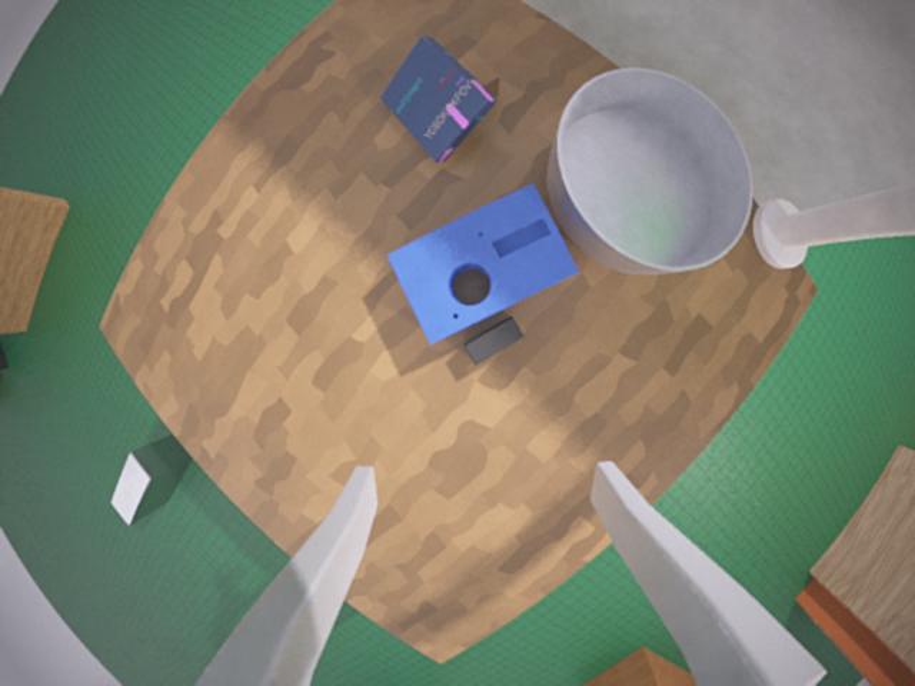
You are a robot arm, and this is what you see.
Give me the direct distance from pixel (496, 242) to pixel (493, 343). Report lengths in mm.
101 mm
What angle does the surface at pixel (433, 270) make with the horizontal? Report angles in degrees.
0°
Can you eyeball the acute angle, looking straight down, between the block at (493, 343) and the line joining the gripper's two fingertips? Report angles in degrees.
31°
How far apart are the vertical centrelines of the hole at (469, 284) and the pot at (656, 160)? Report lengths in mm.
222 mm
